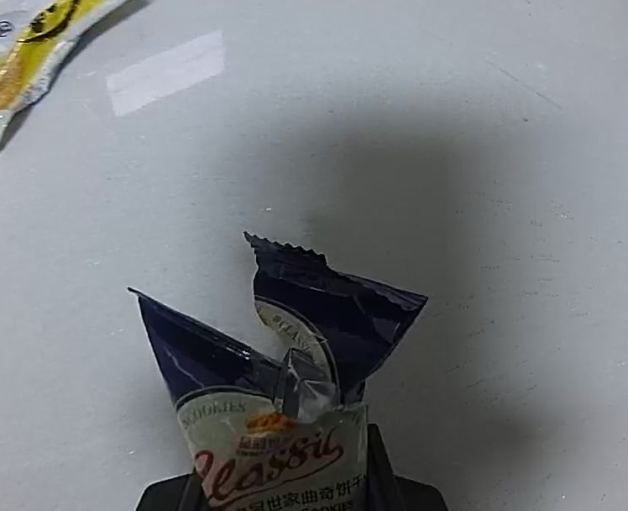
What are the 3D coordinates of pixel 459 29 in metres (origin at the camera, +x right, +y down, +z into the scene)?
(0.058, -0.091, 0.187)

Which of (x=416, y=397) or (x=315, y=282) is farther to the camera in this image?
(x=416, y=397)

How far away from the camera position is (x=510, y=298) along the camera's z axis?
15.6cm

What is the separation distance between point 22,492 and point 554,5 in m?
0.288

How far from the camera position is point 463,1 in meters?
0.192

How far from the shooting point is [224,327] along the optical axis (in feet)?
0.532

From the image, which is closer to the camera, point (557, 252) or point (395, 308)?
point (395, 308)

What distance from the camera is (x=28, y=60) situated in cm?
19.1

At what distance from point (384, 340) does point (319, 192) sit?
83 millimetres

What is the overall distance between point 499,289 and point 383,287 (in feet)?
0.222

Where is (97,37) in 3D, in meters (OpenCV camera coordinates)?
(-0.096, -0.102, 0.207)

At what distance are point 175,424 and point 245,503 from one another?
0.079 m

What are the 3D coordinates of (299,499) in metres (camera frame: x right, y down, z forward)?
(-0.002, 0.043, 0.085)

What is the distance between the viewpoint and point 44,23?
0.186 m

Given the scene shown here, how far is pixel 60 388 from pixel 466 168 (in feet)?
0.525

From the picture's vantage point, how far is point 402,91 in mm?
181

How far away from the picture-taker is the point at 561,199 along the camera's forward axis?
16.4 cm

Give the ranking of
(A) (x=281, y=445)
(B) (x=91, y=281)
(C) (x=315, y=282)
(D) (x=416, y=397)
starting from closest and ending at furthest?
(A) (x=281, y=445)
(C) (x=315, y=282)
(D) (x=416, y=397)
(B) (x=91, y=281)

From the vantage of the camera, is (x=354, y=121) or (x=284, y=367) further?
(x=354, y=121)

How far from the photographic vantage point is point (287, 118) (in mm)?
182

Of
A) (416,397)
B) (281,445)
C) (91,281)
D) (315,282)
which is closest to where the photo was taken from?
(281,445)

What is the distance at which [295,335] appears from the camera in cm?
10.1
